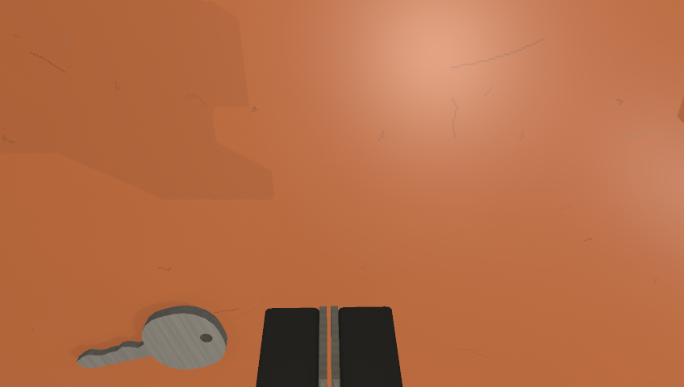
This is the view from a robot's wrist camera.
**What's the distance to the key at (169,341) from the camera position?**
Roughly 6.7 inches from the viewpoint.

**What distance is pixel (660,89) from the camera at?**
Roughly 5.1 inches from the viewpoint.

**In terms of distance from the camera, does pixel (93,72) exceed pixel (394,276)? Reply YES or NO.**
NO

